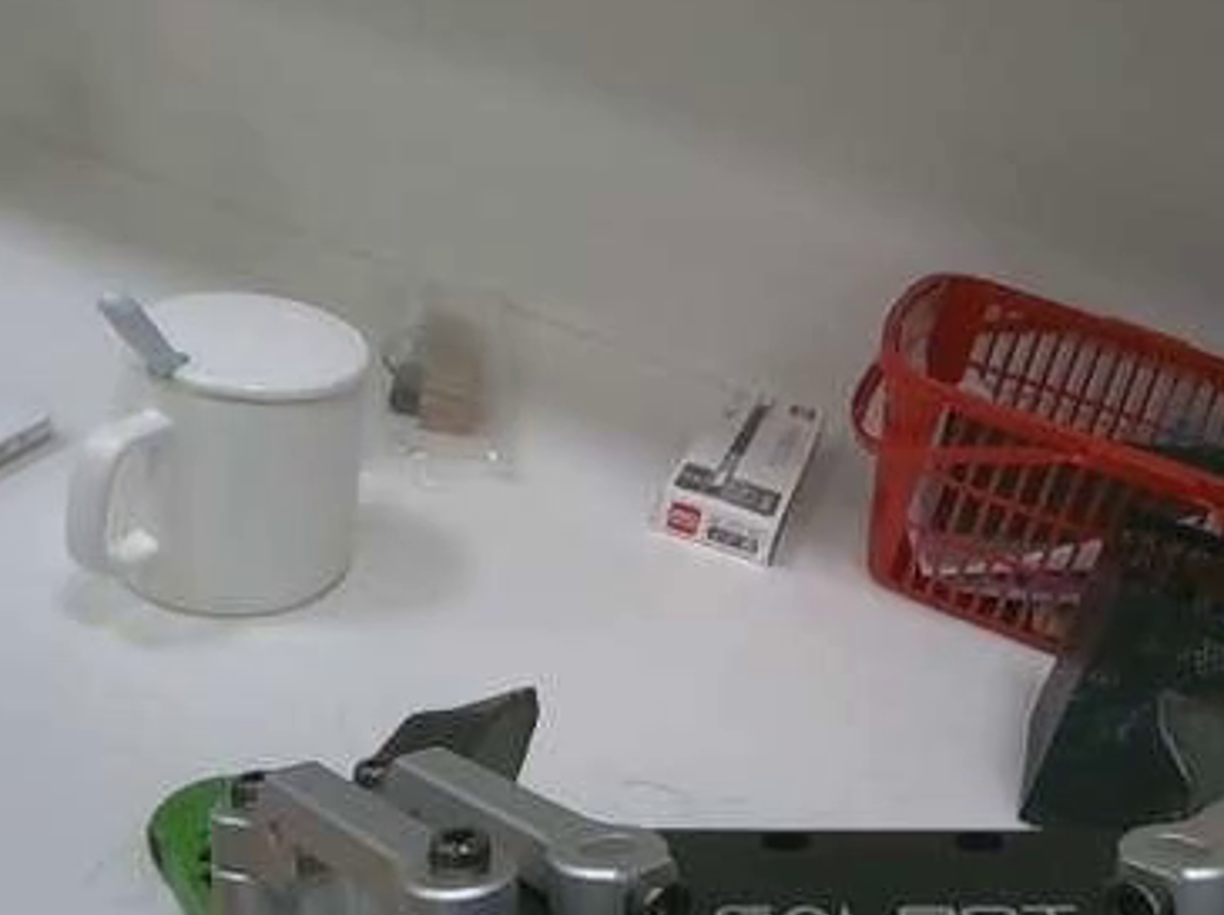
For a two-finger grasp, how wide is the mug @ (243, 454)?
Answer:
97 millimetres
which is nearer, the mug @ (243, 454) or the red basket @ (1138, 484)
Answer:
The mug
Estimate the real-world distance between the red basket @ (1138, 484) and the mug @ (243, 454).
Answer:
351 millimetres
